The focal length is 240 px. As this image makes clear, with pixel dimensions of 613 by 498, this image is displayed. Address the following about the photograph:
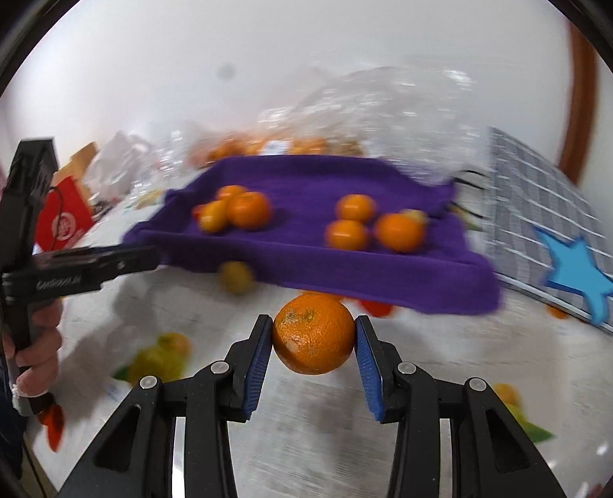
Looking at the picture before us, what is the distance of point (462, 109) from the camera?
0.745 ft

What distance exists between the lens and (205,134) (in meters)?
0.429

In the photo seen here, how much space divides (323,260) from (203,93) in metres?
0.555

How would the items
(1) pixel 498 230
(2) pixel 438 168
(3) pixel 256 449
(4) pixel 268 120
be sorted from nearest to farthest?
(3) pixel 256 449 → (1) pixel 498 230 → (2) pixel 438 168 → (4) pixel 268 120

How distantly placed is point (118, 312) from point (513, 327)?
36.2cm

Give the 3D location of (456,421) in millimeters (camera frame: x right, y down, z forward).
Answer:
(51, 58, 55)

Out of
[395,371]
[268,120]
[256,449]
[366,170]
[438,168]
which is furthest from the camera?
[268,120]

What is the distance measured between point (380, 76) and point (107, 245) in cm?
53.8

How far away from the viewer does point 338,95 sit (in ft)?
1.280

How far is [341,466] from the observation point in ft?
0.303

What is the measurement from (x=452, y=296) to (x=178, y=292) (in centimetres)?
23.3

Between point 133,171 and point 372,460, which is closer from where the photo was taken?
point 372,460

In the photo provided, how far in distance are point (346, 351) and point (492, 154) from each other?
1.281 ft

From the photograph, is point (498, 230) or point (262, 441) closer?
point (262, 441)

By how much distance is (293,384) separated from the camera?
13.7 cm

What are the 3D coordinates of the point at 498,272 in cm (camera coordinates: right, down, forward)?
(16.9, 1.9, 16.6)

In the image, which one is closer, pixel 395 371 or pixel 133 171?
pixel 395 371

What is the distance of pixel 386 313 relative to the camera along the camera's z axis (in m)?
0.173

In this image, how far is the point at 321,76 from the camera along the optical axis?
0.393 metres

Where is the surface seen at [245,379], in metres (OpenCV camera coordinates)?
(-0.021, 0.043, 0.071)

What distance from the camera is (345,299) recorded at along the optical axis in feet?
0.618

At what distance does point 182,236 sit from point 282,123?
335mm

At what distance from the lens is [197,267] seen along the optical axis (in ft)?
0.725
